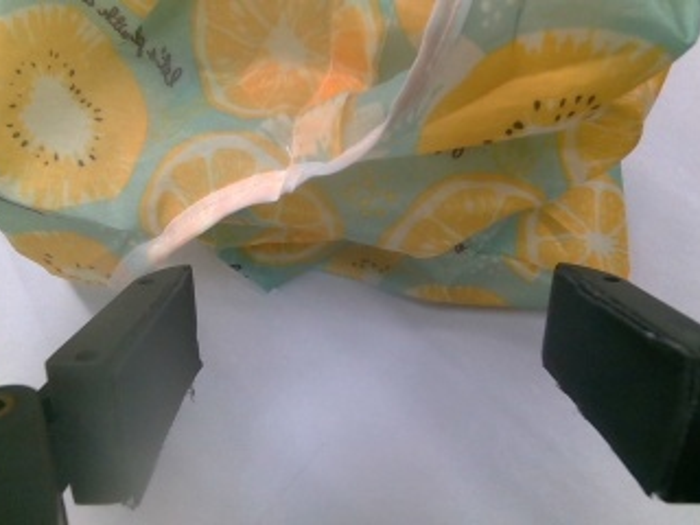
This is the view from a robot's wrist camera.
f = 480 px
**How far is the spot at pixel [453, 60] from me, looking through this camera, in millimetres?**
~89 millimeters

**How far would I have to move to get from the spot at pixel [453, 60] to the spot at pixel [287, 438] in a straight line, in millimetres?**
~133 millimeters

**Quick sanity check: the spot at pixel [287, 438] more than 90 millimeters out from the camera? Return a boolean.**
True

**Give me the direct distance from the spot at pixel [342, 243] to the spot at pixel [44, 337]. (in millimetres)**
~131 millimeters

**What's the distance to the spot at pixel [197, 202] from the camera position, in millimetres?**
~117 millimeters

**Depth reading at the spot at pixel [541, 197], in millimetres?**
~137 millimeters

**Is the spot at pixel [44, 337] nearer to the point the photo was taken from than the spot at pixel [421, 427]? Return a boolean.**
False

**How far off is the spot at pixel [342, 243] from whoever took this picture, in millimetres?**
~166 millimeters

